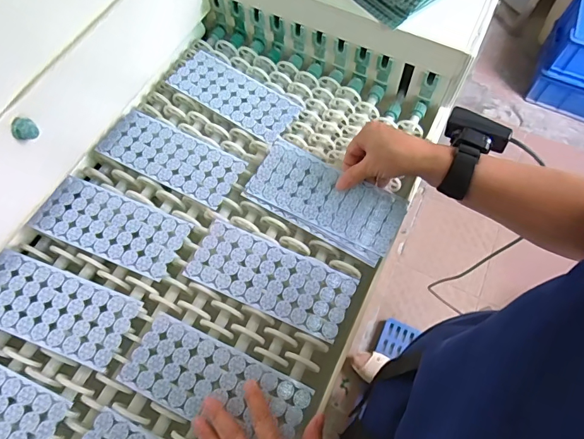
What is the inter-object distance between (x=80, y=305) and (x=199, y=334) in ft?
0.460

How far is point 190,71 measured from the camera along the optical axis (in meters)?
0.648

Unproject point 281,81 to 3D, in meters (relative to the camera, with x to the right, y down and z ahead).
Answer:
(-0.015, -0.214, 0.655)

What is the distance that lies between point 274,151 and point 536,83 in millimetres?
1668

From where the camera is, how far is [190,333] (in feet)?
1.562

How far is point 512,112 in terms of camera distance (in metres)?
1.824

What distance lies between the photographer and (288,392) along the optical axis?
445 mm

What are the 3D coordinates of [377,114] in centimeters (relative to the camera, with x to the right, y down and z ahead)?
(13.0, -15.8, 62.3)

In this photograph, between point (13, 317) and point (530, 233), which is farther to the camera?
point (13, 317)

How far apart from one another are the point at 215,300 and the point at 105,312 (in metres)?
0.120

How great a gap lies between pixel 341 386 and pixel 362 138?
1.076 metres

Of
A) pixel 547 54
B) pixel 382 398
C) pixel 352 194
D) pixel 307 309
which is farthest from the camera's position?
pixel 547 54

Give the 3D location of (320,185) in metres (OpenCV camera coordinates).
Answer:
(0.038, -0.044, 0.541)

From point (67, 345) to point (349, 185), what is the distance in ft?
1.198

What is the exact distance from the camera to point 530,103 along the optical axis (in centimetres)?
182.5

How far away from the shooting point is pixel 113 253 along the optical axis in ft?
1.706

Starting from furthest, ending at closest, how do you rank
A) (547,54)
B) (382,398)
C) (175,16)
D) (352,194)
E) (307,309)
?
(547,54)
(175,16)
(352,194)
(307,309)
(382,398)

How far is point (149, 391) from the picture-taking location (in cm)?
45.1

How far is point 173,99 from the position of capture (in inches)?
25.45

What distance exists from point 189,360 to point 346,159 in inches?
11.87

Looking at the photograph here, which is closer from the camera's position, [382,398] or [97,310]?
[382,398]

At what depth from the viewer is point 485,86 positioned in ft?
6.214

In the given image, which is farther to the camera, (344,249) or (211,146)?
(211,146)
